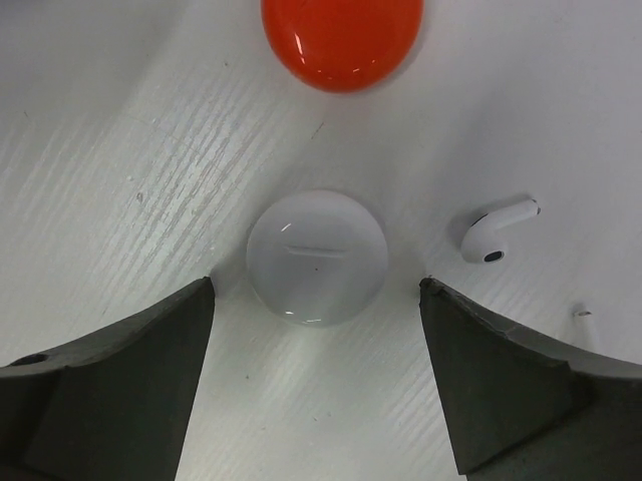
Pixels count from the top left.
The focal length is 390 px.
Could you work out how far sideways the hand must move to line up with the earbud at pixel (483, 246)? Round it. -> 6 centimetres to the right to line up with the earbud at pixel (483, 246).
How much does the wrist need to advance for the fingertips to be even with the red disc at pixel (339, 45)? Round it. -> 4 centimetres in the pointing direction.
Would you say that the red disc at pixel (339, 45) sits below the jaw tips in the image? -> No.
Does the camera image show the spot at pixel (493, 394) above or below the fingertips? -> The spot at pixel (493, 394) appears below the fingertips in the camera image.
